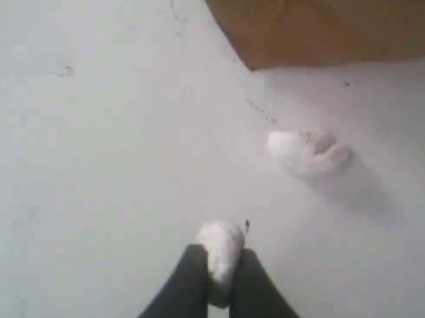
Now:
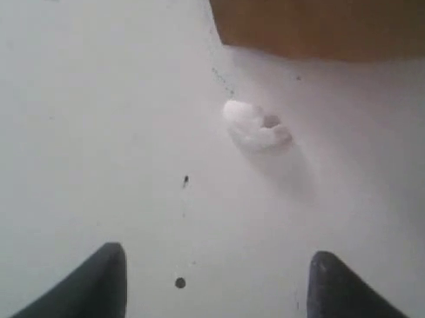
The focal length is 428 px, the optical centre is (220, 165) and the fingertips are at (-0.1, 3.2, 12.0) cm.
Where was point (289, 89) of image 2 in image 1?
[338, 99]
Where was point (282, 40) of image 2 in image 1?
[313, 54]
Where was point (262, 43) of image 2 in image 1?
[292, 60]
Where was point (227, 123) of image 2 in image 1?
[275, 157]
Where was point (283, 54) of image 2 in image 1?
[320, 65]
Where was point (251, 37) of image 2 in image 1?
[278, 58]
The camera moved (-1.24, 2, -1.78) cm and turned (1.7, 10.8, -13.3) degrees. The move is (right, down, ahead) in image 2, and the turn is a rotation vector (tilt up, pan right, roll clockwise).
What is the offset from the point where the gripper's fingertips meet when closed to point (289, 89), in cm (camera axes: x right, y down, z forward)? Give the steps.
Same point in image 1: (338, 99)
Lens distortion: small
Without the rotation = (338, 99) rotated by (-1.7, -10.8, 13.3) degrees = (265, 133)
Shift in y = 133 - 89 = 44 px
Pixels from centre = 133 - 165 = -32 px
Depth = (focal length * move down - pixels from centre * move ahead) / shift = (428 * 2 - (-32) * (-1.78)) / 44 = (856 - 56.96) / 44 = 799.04 / 44 = 18.2 cm
Right of the camera = (x - centre x) * depth / focal length = (289 - 220) * 18.2 / 428 = 2.9 cm
Down from the camera = (y - centre y) * depth / focal length = (89 - 165) * 18.2 / 428 = -3.2 cm
From the fingertips = (right, down, depth) - fingertips = (2.9, -3.2, 18.2) - (-0.1, 3.2, 12.0) = (3.0, -6.4, 6.2) cm
Would the fingertips close on that exact spot? no
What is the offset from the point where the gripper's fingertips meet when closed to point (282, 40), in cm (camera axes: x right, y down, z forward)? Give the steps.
Same point in image 1: (313, 54)
Lens distortion: small
Without the rotation = (313, 54) rotated by (-1.7, -10.8, 13.3) degrees = (252, 85)
Shift in y = 85 - 40 = 45 px
Pixels from centre = 85 - 165 = -80 px
Depth = (focal length * move down - pixels from centre * move ahead) / shift = (428 * 2 - (-80) * (-1.78)) / 45 = (856 - 142.4) / 45 = 713.6 / 45 = 15.9 cm
Right of the camera = (x - centre x) * depth / focal length = (282 - 220) * 15.9 / 428 = 2.3 cm
Down from the camera = (y - centre y) * depth / focal length = (40 - 165) * 15.9 / 428 = -4.6 cm
From the fingertips = (right, down, depth) - fingertips = (2.3, -4.6, 15.9) - (-0.1, 3.2, 12.0) = (2.4, -7.8, 3.9) cm
Would the fingertips close on that exact spot? no
